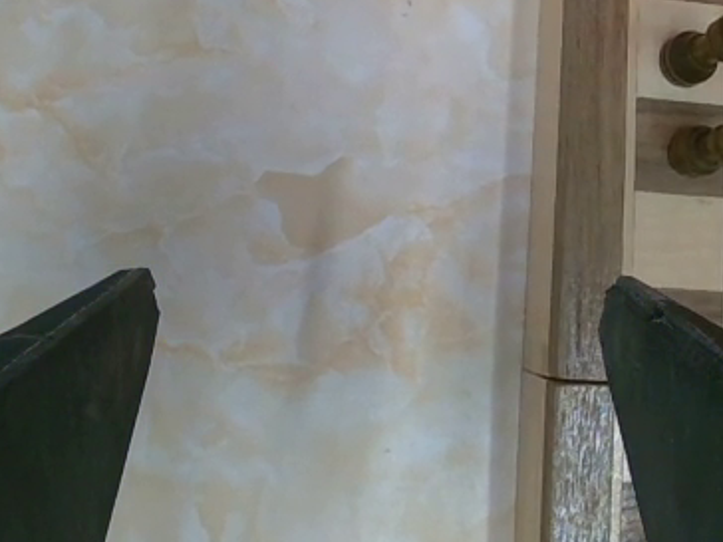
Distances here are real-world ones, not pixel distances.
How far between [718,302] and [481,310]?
73 millimetres

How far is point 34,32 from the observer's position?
239 millimetres

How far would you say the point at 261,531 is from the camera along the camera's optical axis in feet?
0.82

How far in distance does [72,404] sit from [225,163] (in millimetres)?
144

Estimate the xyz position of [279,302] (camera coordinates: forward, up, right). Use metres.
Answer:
(0.250, -0.010, -0.026)

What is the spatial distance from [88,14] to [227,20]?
0.144 ft

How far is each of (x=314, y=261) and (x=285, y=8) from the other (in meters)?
0.08

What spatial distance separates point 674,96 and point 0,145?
0.694ft

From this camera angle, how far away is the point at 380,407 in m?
0.25

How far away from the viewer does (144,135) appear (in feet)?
0.80

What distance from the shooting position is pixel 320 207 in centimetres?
25.1

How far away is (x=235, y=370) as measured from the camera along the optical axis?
248 millimetres

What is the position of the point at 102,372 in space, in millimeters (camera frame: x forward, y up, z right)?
(125, -16, -41)

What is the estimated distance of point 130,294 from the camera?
0.14m

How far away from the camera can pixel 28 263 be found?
9.44 inches

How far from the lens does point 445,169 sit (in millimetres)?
256

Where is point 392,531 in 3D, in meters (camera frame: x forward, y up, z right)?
(0.255, -0.082, 0.010)

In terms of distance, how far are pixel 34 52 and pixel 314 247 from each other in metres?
0.11
